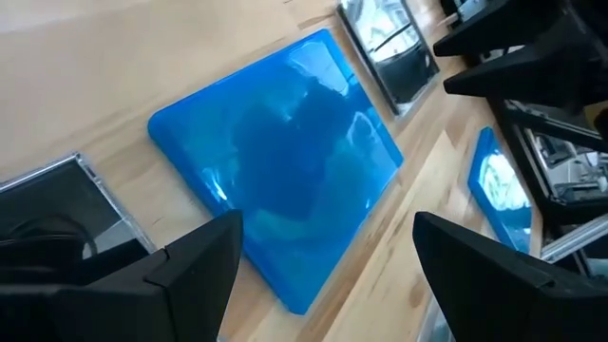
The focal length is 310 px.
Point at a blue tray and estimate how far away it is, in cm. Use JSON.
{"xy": [275, 142], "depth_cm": 19.3}
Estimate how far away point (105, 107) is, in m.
0.146
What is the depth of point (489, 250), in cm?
7.5
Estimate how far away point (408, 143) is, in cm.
32.4
